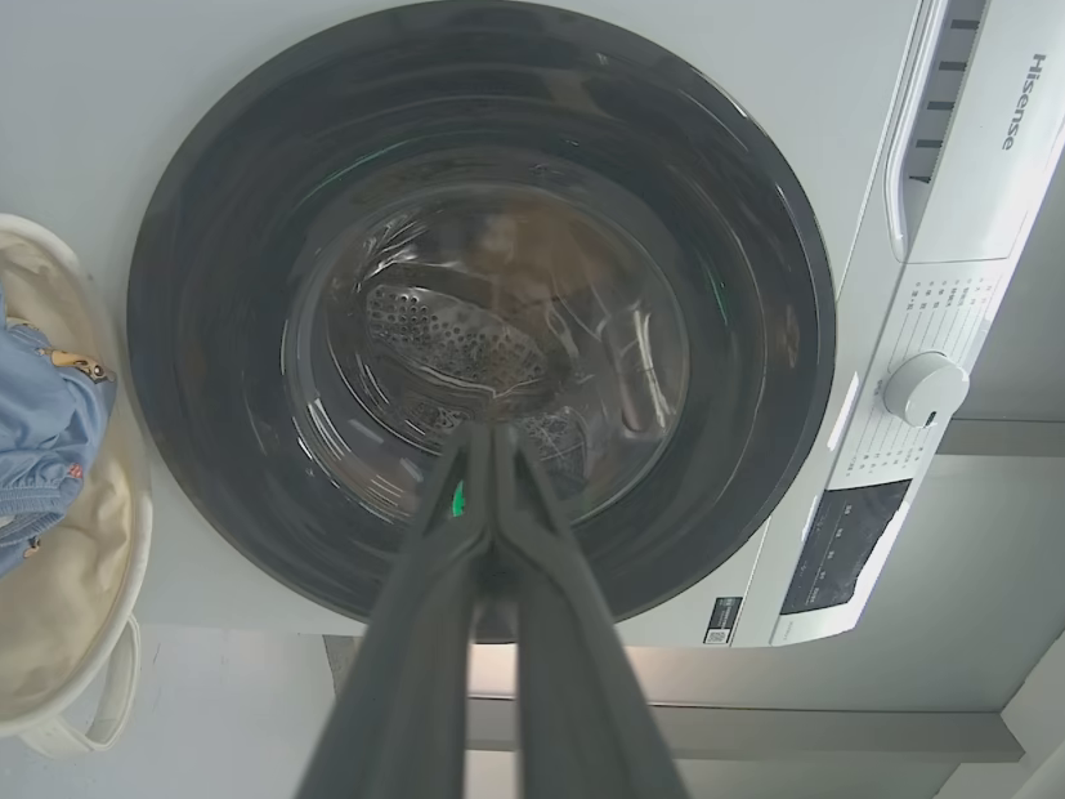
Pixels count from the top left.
Not the length, the width: how wide is the white knob at pixel (x=923, y=389)? Roughly is fine.
Answer:
5 cm
